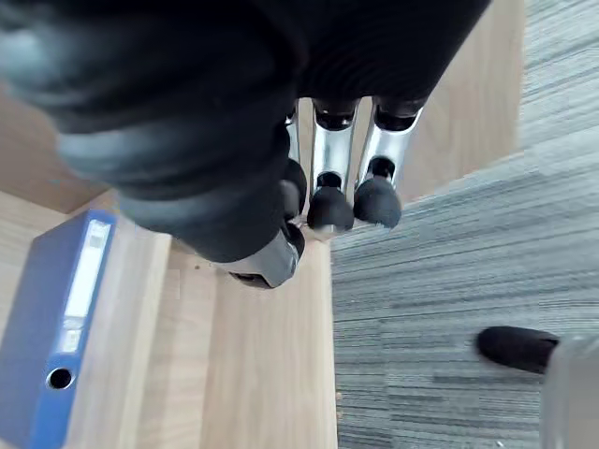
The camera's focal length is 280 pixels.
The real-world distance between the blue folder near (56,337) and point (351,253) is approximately 24 inches.
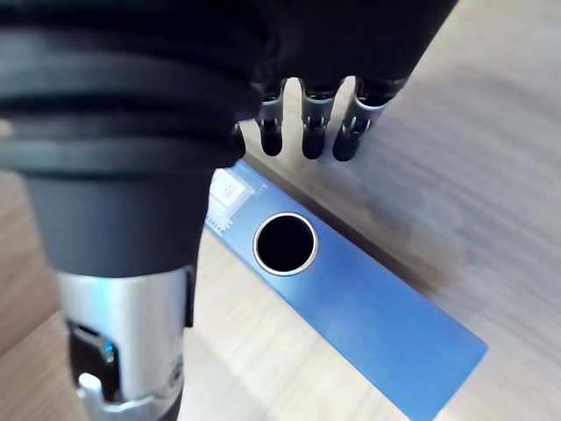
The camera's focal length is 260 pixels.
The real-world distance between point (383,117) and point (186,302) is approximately 6 inches.
